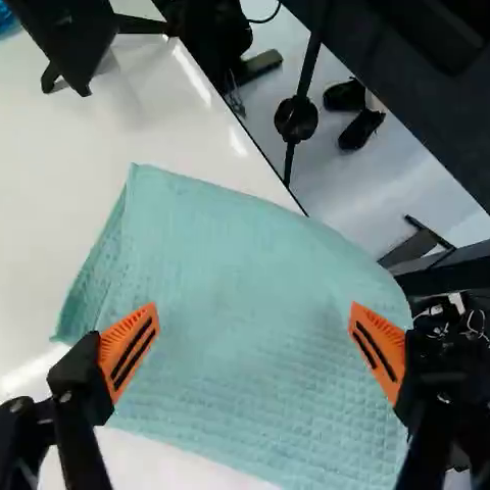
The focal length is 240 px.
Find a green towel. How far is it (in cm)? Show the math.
Location: (242, 306)
Edges: (206, 455), (296, 213)
Size in the image = √((296 - 206)² + (455 - 213)²) = 258 px
True size ≈ 19.3 cm
Distance = focal length × true size / size in the image = 240 × 19.3 / 258 = 18.0 cm
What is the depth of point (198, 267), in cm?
19.5
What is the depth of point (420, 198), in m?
1.076
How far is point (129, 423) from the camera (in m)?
0.170
